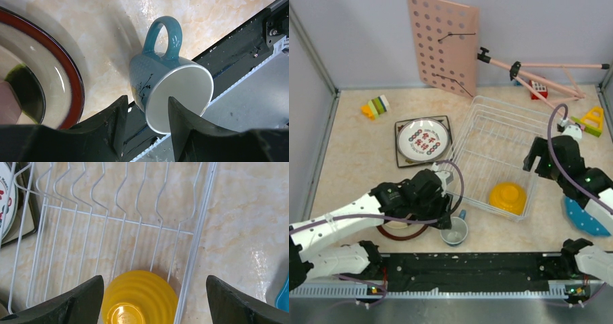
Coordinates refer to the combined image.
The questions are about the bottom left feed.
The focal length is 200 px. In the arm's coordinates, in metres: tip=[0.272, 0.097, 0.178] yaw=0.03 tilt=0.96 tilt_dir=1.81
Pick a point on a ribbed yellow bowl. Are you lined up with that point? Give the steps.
Ribbed yellow bowl: pixel (139, 316)
Going straight down, the gripper lands at: (186, 271)
Error right in the image ≈ -0.049 m
Error up in the image ≈ -0.055 m
Image right, in the arm's axes = (cos(yaw), sin(yaw)) = (cos(0.03), sin(0.03)) = (1.000, 0.030)
Image up, in the arm's axes = (-sin(yaw), cos(yaw)) = (-0.030, 1.000)
Move = error right · image right + error up · image up = -0.049 · (1.000, 0.030) + (-0.055) · (-0.030, 1.000) = (-0.047, -0.056) m
Target = tip + move = (0.272, 0.097) + (-0.047, -0.056) = (0.225, 0.041) m
Length of the move = √((-0.047)² + (-0.056)²) = 0.073 m
Lined up (within 0.02 m)? 0.073 ≥ 0.02, so no
